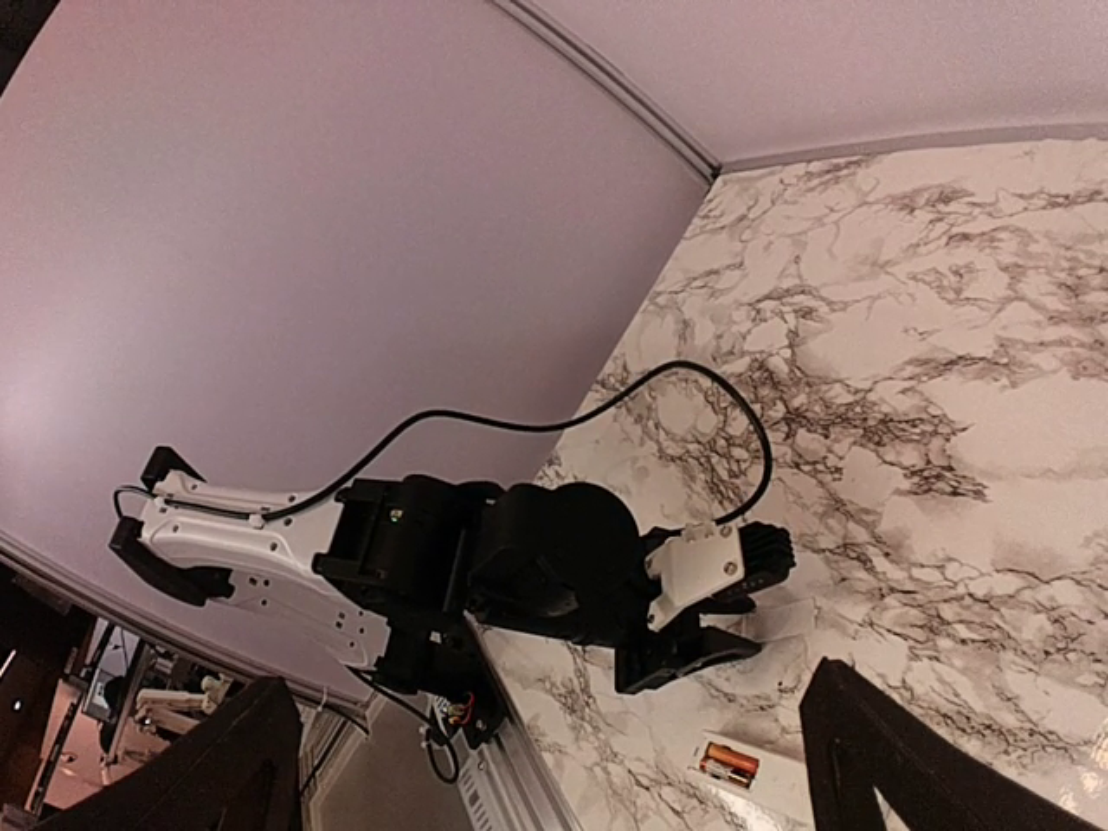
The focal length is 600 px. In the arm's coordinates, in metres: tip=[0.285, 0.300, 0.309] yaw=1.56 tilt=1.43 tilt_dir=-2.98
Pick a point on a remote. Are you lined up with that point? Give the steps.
Remote: at (771, 779)
Going straight down, the gripper lands at: (975, 783)
Offset right in the image ≈ -0.117 m
Offset up in the image ≈ 0.049 m
Image right, in the arm's axes = (cos(yaw), sin(yaw)) = (cos(1.56), sin(1.56)) = (0.011, 1.000)
Image up, in the arm's axes = (-sin(yaw), cos(yaw)) = (-1.000, 0.011)
Move = offset right · image right + offset up · image up = -0.117 · (0.011, 1.000) + 0.049 · (-1.000, 0.011) = (-0.050, -0.116) m
Target = tip + move = (0.285, 0.300) + (-0.050, -0.116) = (0.235, 0.184) m
Length of the move = √((-0.050)² + (-0.116)²) = 0.126 m
Lined up (within 0.02 m)? 0.126 ≥ 0.02, so no
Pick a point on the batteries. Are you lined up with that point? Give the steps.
Batteries: at (731, 762)
Going straight down, the gripper lands at: (975, 783)
Offset right in the image ≈ -0.146 m
Offset up in the image ≈ 0.070 m
Image right, in the arm's axes = (cos(yaw), sin(yaw)) = (cos(1.56), sin(1.56)) = (0.011, 1.000)
Image up, in the arm's axes = (-sin(yaw), cos(yaw)) = (-1.000, 0.011)
Move = offset right · image right + offset up · image up = -0.146 · (0.011, 1.000) + 0.070 · (-1.000, 0.011) = (-0.072, -0.145) m
Target = tip + move = (0.285, 0.300) + (-0.072, -0.145) = (0.213, 0.155) m
Length of the move = √((-0.072)² + (-0.145)²) = 0.162 m
Lined up (within 0.02 m)? 0.162 ≥ 0.02, so no
